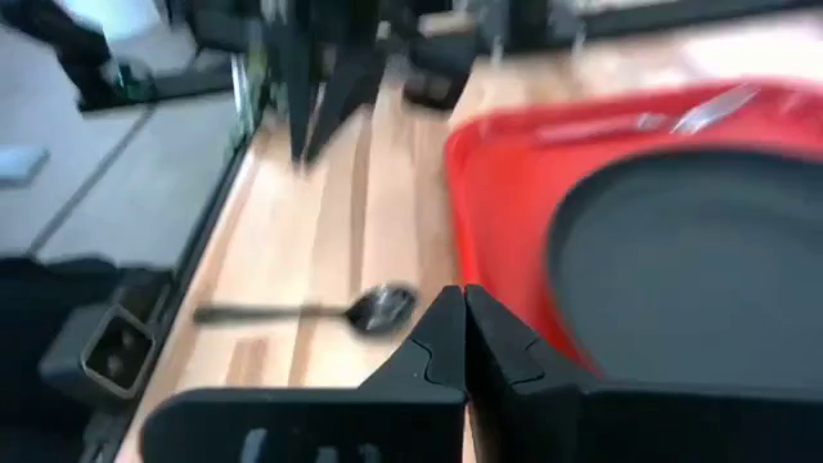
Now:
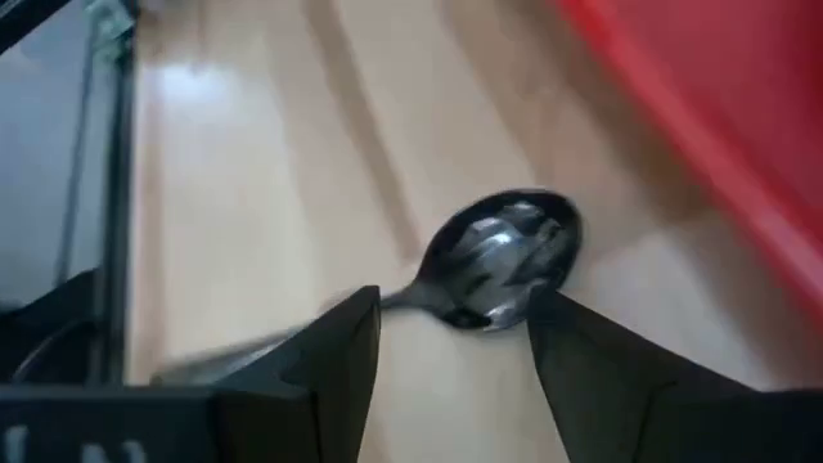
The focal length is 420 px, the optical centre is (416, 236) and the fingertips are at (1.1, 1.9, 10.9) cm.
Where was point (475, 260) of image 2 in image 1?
[373, 304]
